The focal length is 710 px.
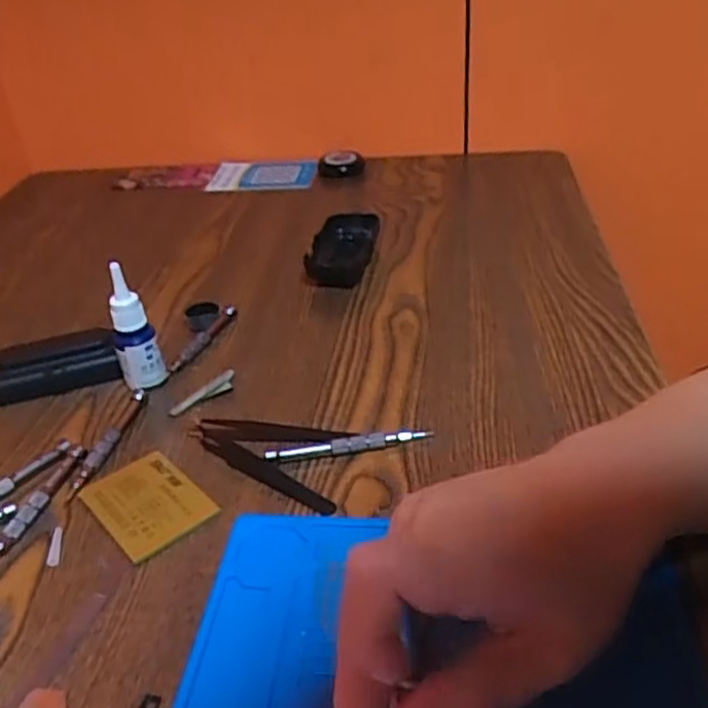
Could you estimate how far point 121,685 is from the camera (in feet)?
1.07

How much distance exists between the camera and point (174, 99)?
33.56 inches

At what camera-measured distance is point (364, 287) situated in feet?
2.01

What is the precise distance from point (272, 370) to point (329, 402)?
60mm

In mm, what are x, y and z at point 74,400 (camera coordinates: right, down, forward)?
(-205, 34, 521)

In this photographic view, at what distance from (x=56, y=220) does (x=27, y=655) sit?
58.4cm

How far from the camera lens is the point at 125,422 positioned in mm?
491

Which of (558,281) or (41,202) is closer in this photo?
(558,281)

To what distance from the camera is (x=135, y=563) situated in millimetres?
386

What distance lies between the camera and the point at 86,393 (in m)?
0.52

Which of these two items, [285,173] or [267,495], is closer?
[267,495]

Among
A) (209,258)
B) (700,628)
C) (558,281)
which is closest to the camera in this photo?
(700,628)

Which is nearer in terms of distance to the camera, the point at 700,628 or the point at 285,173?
the point at 700,628

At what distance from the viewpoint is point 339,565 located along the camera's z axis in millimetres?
370

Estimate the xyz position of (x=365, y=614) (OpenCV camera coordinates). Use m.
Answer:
(0.003, 0.076, 0.208)

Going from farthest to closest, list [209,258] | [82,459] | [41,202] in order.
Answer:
[41,202], [209,258], [82,459]

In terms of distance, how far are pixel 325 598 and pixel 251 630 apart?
39 millimetres

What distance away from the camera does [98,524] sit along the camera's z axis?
41.0cm

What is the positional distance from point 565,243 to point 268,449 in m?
0.37

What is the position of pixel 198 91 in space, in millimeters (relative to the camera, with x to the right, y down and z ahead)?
(-178, -301, 814)

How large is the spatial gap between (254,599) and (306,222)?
20.67 inches

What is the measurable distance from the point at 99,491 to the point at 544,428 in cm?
27.7

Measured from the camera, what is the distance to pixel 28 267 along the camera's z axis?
2.356 feet
